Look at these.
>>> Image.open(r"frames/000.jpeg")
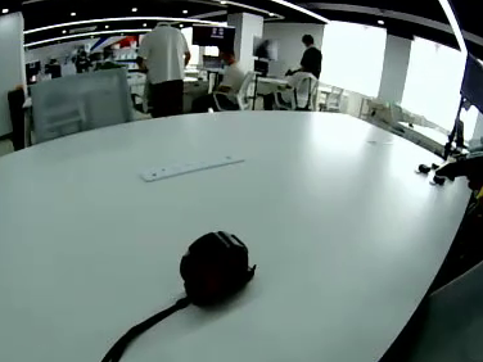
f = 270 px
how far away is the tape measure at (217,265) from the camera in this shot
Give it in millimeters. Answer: 301
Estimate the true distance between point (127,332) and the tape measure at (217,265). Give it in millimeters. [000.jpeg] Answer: 134
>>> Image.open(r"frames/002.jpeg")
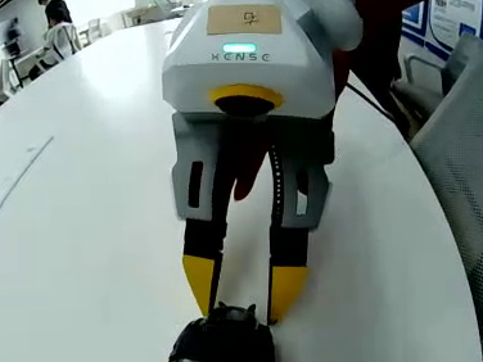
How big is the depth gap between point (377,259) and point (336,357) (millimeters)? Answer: 56
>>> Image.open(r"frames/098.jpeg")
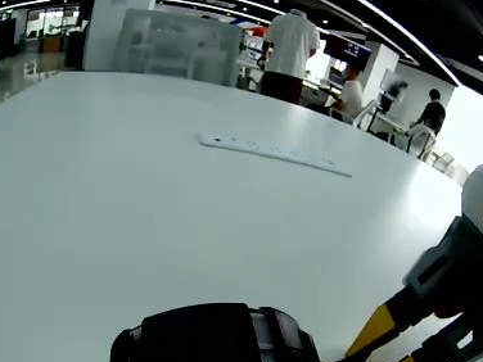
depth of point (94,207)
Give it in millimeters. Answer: 220
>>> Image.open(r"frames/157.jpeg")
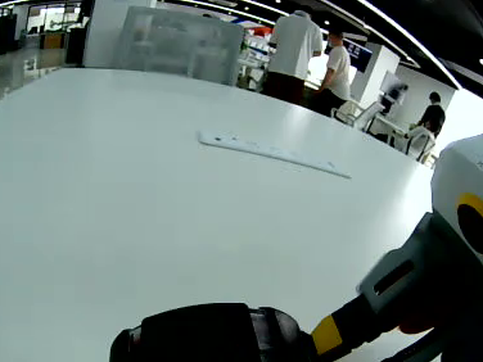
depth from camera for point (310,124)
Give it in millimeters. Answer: 801
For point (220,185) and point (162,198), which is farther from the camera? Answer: point (220,185)
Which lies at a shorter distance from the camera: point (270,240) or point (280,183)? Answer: point (270,240)
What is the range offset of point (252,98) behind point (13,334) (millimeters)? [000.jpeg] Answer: 4330
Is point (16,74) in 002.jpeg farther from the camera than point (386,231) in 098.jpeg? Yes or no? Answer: yes
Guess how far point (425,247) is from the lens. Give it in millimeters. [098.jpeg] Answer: 366
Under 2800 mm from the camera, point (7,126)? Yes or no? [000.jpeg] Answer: no
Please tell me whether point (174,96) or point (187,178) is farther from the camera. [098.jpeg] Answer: point (174,96)
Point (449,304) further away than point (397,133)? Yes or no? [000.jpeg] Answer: no
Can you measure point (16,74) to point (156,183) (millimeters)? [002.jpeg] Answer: 4205
